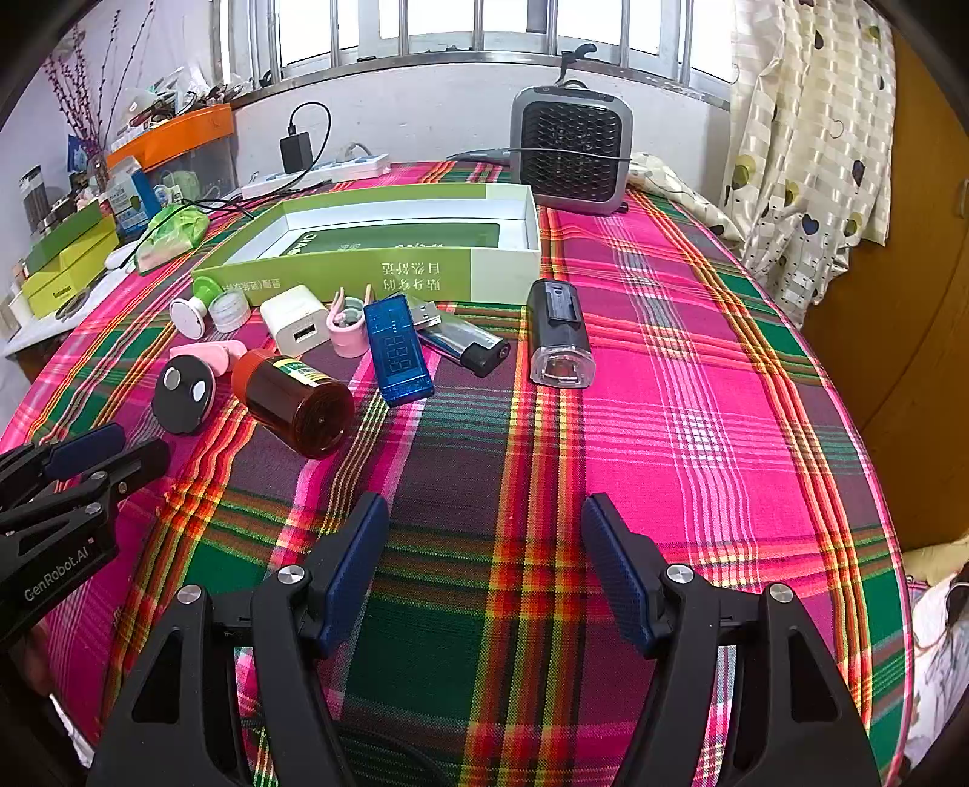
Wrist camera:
depth from camera for the grey fan heater
(in centimeters)
27.0 cm.
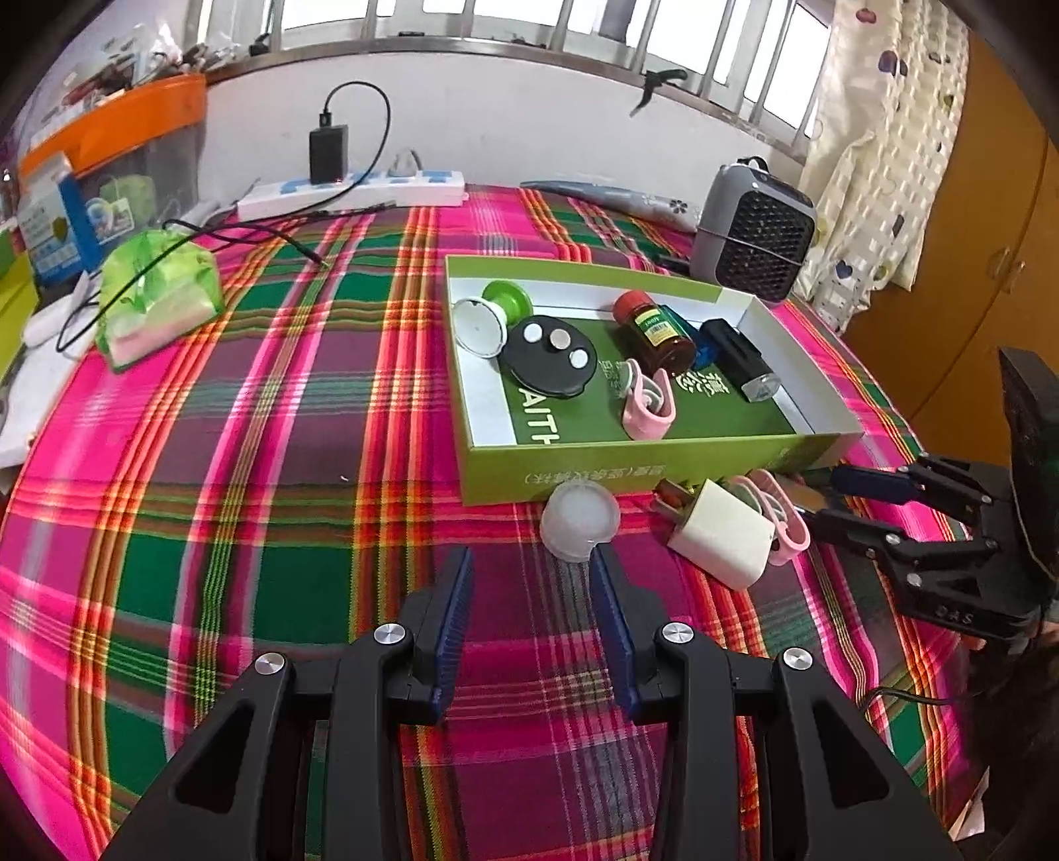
depth from camera for the frosted round cap at (582, 515)
(in centimeters)
14.2 cm.
